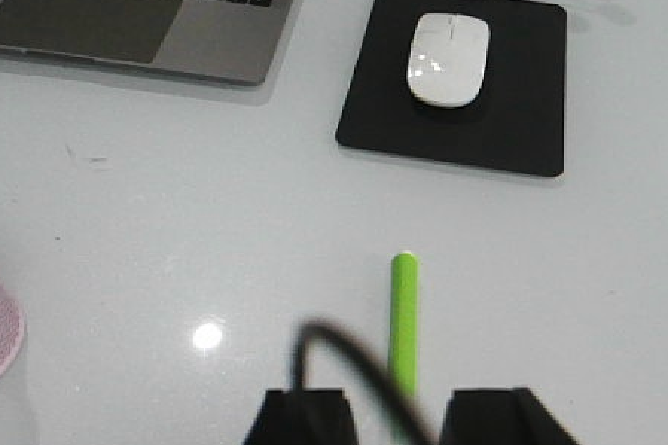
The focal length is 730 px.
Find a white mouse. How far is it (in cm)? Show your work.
Location: (451, 42)
Opposite edges: (410, 55), (485, 65)
Size in the image = sqrt((485 - 410)^2 + (65 - 55)^2) = 76 px
True size ≈ 5.7 cm
Depth = focal length * true size / size in the image = 730 * 5.7 / 76 = 54.8 cm
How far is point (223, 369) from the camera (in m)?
0.409
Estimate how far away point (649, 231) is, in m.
0.488
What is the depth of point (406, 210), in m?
0.489
